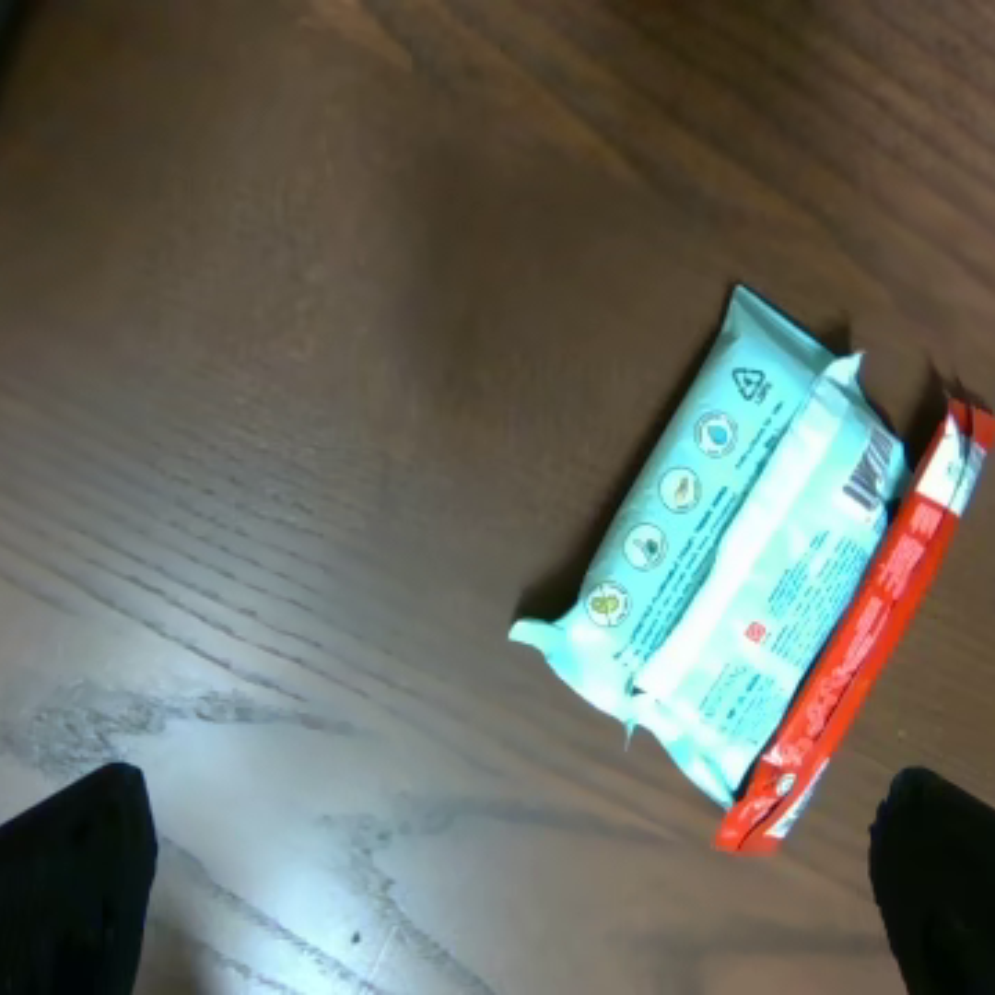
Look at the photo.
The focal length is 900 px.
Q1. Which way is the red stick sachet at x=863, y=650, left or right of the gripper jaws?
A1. right

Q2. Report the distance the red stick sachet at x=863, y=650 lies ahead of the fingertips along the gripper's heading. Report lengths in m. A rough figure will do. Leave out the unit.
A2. 0.15

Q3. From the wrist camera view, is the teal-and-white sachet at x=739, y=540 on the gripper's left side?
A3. no

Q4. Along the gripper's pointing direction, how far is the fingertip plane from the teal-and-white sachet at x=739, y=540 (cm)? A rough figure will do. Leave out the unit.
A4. 15

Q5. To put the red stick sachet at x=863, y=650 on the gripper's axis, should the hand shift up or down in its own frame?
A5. down

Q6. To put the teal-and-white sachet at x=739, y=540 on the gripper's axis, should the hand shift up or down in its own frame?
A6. down

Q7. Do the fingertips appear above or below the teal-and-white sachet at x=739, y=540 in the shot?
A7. below

